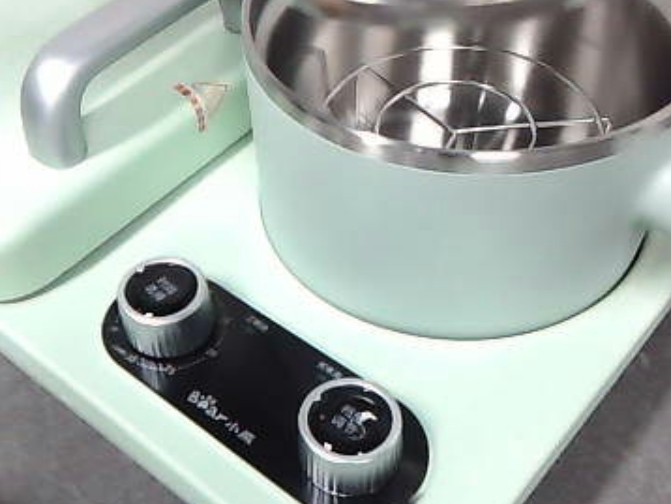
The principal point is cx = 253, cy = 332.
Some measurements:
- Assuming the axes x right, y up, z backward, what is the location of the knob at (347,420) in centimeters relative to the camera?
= 3.0, -2.8, -26.7
